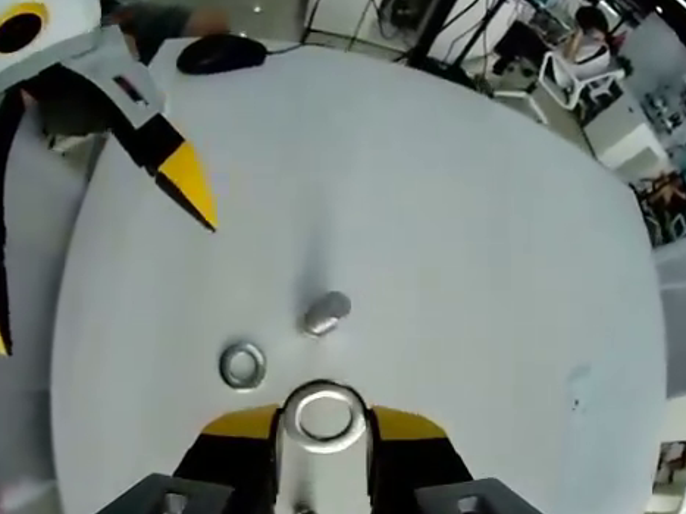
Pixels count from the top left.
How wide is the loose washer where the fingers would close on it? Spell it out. Three centimetres
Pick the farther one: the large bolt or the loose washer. The loose washer
